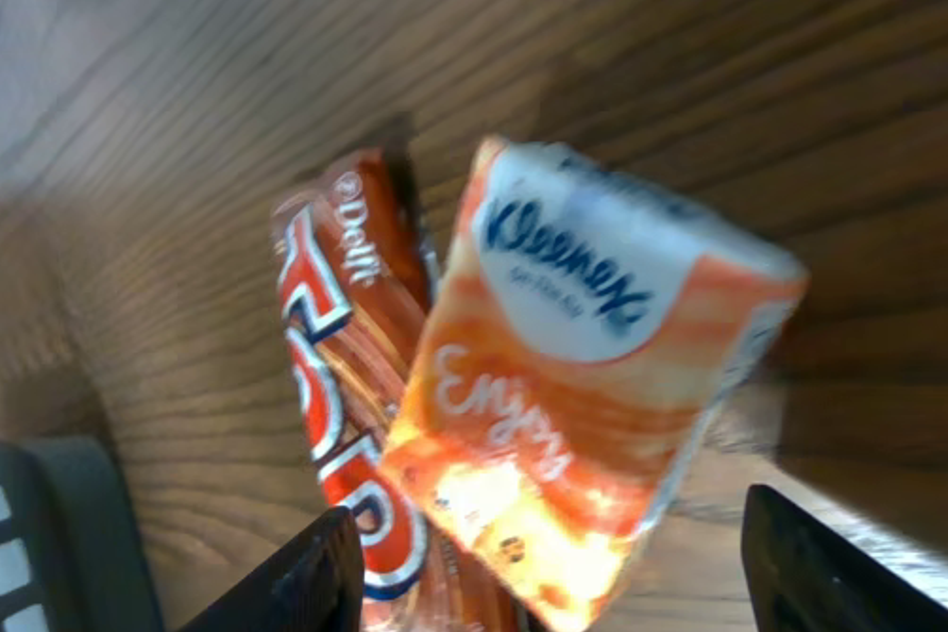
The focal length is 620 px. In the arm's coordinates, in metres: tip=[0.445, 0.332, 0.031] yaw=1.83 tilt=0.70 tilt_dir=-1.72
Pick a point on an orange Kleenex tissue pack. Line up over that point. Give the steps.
Orange Kleenex tissue pack: pixel (578, 406)
Where the gripper would land: (565, 530)
Offset right in the image ≈ 0.004 m
Offset up in the image ≈ 0.023 m
Image right, in the arm's axes = (cos(yaw), sin(yaw)) = (cos(1.83), sin(1.83)) = (-0.256, 0.967)
Image up, in the arm's axes = (-sin(yaw), cos(yaw)) = (-0.967, -0.256)
Move = offset right × image right + offset up × image up = 0.004 × (-0.256, 0.967) + 0.023 × (-0.967, -0.256) = (-0.023, -0.002) m
Target = tip + move = (0.445, 0.332) + (-0.023, -0.002) = (0.422, 0.330) m
Length of the move = √((-0.023)² + (-0.002)²) = 0.023 m
Lined up already (within 0.02 m)? 0.023 ≥ 0.02, so no
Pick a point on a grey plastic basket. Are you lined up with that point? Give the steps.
Grey plastic basket: pixel (14, 538)
Where the gripper would land: (565, 530)
Offset right in the image ≈ -0.280 m
Offset up in the image ≈ -0.088 m
Image right, in the arm's axes = (cos(yaw), sin(yaw)) = (cos(1.83), sin(1.83)) = (-0.256, 0.967)
Image up, in the arm's axes = (-sin(yaw), cos(yaw)) = (-0.967, -0.256)
Move = offset right × image right + offset up × image up = -0.280 × (-0.256, 0.967) + (-0.088) × (-0.967, -0.256) = (0.157, -0.248) m
Target = tip + move = (0.445, 0.332) + (0.157, -0.248) = (0.602, 0.084) m
Length of the move = √(0.157² + (-0.248)²) = 0.294 m
Lined up (within 0.02 m)? 0.294 ≥ 0.02, so no
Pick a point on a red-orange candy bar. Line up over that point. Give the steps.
Red-orange candy bar: pixel (344, 399)
Where the gripper would land: (565, 530)
Offset right in the image ≈ -0.060 m
Offset up in the image ≈ 0.011 m
Image right, in the arm's axes = (cos(yaw), sin(yaw)) = (cos(1.83), sin(1.83)) = (-0.256, 0.967)
Image up, in the arm's axes = (-sin(yaw), cos(yaw)) = (-0.967, -0.256)
Move = offset right × image right + offset up × image up = -0.060 × (-0.256, 0.967) + 0.011 × (-0.967, -0.256) = (0.005, -0.061) m
Target = tip + move = (0.445, 0.332) + (0.005, -0.061) = (0.450, 0.271) m
Length of the move = √(0.005² + (-0.061)²) = 0.061 m
Lined up already (within 0.02 m)? 0.061 ≥ 0.02, so no
